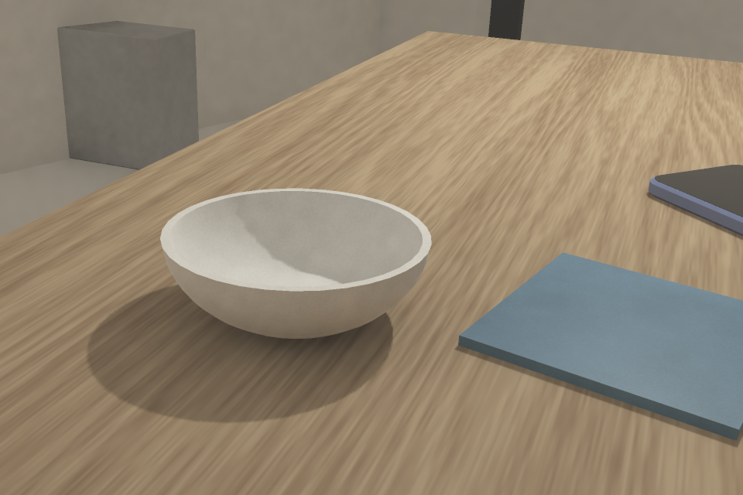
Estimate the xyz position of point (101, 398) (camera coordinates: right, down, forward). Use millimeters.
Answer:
(-78, 44, 255)

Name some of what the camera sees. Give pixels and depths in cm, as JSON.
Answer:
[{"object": "bowl", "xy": [296, 257], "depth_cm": 33.6}]

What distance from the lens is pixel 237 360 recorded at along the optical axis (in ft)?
0.912

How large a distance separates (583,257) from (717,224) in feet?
0.279

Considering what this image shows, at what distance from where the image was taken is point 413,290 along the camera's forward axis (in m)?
0.330

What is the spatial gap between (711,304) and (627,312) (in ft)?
0.113

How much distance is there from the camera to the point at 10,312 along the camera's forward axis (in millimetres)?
300

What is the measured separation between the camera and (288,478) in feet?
0.738

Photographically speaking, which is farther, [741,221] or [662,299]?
[741,221]

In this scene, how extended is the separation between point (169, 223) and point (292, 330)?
64 millimetres

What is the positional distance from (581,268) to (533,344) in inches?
2.73

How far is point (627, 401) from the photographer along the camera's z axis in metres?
0.264

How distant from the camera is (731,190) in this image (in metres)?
0.429

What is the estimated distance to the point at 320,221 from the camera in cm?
34.0

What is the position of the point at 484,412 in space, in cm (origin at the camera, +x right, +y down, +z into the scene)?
(3.3, 4.8, 25.7)

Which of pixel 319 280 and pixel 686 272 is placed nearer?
pixel 319 280

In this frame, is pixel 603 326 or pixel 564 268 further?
pixel 564 268

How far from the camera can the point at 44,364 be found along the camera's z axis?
0.271 metres
